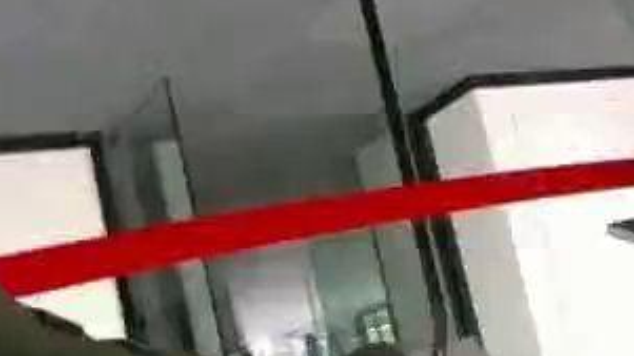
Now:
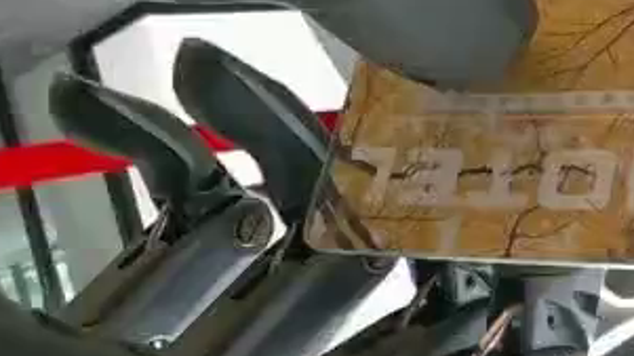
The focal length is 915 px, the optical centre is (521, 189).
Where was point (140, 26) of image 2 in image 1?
[469, 100]
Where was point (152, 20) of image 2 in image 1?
[481, 94]
